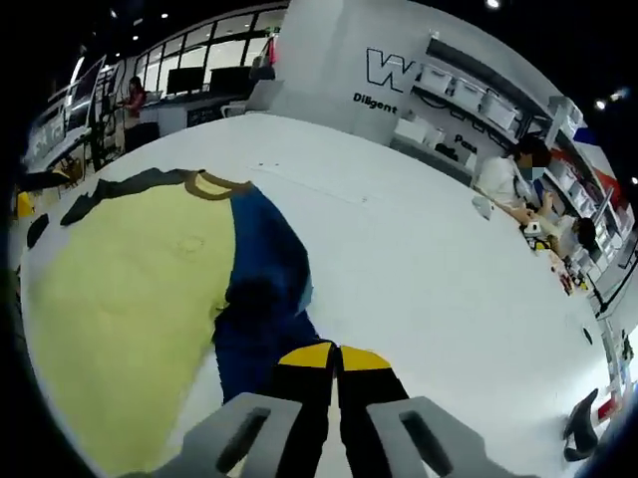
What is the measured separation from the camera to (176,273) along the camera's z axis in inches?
6.91

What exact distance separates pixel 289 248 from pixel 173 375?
17.5cm

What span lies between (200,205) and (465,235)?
20.14 inches

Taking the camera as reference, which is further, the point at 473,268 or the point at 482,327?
the point at 473,268

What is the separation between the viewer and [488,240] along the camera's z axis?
0.43 m

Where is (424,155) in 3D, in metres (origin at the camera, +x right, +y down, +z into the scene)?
(1.005, -1.018, 1.962)

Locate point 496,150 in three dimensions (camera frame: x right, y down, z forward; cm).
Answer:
(203.0, -121.3, 176.5)

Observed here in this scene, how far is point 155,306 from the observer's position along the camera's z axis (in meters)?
0.14

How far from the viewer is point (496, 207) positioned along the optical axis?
2.427 ft

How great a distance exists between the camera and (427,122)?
5.233ft

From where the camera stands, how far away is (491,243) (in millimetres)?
426

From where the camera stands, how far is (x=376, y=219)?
0.34m

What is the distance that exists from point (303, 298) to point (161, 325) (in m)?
0.14

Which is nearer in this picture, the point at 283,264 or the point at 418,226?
the point at 283,264

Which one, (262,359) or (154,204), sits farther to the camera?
(154,204)

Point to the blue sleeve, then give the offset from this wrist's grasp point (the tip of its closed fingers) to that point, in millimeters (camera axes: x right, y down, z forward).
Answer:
(261, 299), offset (-74, -10, 51)

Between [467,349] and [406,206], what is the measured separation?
0.990 ft

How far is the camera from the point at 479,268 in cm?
32.5
